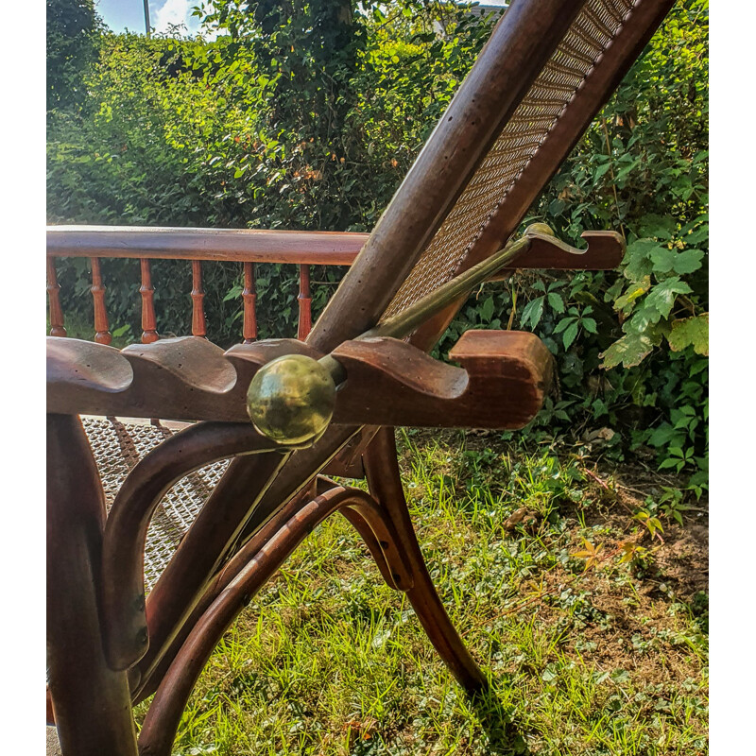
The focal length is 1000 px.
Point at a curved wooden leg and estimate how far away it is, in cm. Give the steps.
Position in the image: (416, 562)
Endpoints: (372, 441), (469, 691)
Size in the image = √((469 − 372)² + (691 − 441)²) = 268 px
True size ≈ 34.7 cm
Depth = focal length × true size ÷ size in the image = 1000 × 34.7 ÷ 268 = 129.5 cm
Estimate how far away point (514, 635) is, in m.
1.555
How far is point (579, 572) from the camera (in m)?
1.733
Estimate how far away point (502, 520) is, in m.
1.903
